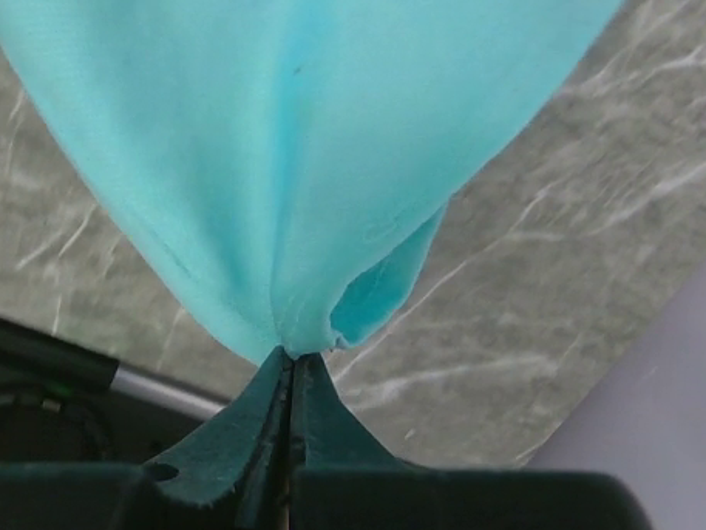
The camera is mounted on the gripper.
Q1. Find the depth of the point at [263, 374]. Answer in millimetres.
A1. 119

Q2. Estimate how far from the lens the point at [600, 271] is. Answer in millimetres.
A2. 304

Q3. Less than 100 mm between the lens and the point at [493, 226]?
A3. No.

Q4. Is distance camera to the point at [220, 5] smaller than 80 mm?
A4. No.

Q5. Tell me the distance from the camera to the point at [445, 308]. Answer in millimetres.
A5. 291

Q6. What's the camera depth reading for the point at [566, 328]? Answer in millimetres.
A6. 315

